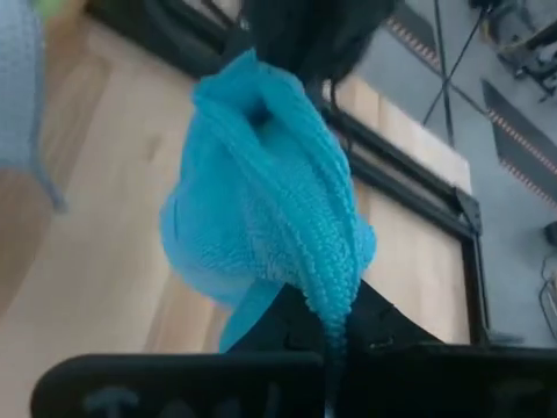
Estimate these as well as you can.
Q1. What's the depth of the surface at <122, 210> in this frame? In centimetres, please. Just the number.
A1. 29.1

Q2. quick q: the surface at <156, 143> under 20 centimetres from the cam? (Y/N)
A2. N

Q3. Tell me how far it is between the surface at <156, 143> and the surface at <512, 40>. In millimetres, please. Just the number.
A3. 5104

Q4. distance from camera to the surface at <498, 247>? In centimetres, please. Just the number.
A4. 252.5

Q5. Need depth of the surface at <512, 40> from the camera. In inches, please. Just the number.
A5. 166.2

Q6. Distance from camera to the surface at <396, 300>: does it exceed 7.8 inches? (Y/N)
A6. Y

